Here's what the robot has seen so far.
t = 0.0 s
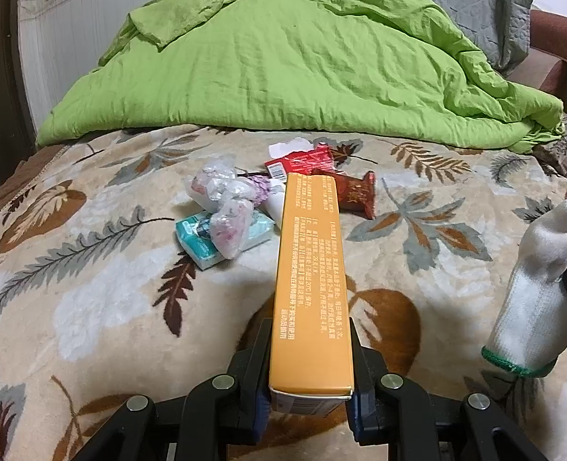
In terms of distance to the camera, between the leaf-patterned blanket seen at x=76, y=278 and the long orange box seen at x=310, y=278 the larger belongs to the leaf-patterned blanket.
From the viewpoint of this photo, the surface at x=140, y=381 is 146 mm away.
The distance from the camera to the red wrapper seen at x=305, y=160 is 354 mm.
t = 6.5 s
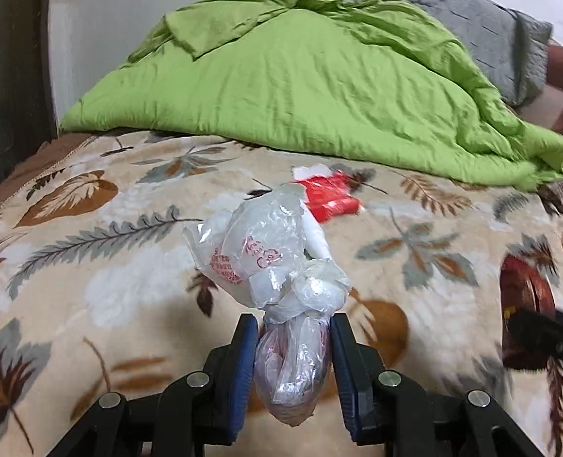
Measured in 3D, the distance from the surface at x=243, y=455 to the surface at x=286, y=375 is 102 mm.
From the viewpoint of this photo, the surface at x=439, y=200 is 457 mm away.
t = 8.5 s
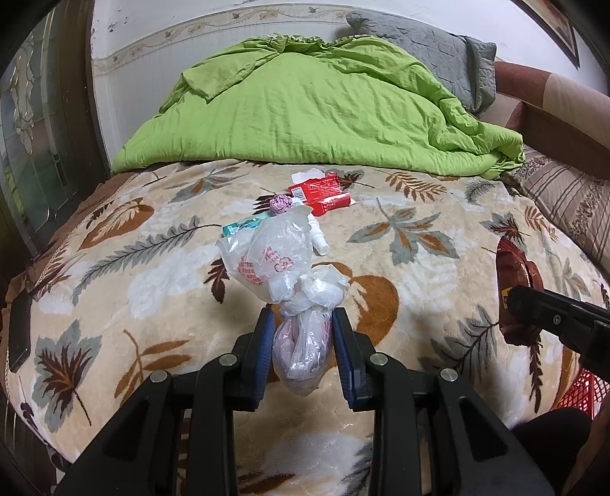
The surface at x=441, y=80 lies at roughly 600 mm from the camera.
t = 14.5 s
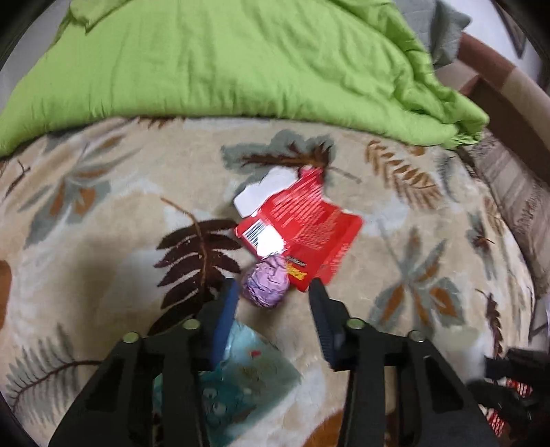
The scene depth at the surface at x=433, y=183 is 252 mm.
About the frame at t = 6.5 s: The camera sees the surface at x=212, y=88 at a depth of 544 mm.
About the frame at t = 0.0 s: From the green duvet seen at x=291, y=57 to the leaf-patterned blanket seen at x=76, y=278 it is 524 mm.
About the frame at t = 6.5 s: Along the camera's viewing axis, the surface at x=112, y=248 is 286 mm out.
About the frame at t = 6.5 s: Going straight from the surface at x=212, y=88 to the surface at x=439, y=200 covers 477 mm.
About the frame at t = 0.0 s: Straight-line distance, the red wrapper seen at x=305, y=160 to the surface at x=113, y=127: 404 mm.
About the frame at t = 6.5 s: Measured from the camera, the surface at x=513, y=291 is 132 mm away.
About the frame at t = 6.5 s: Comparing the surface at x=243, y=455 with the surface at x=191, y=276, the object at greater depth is the surface at x=191, y=276.
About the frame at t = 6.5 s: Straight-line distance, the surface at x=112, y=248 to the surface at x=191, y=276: 105 mm.
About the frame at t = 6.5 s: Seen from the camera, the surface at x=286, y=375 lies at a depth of 94 mm.
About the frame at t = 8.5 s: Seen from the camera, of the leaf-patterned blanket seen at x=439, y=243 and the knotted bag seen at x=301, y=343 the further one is the leaf-patterned blanket.
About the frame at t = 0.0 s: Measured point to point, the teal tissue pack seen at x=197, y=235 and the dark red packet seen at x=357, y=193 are 158 mm apart.
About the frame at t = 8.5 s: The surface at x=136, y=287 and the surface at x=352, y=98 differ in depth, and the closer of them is the surface at x=136, y=287.
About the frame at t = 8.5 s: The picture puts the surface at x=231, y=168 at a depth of 475 mm.
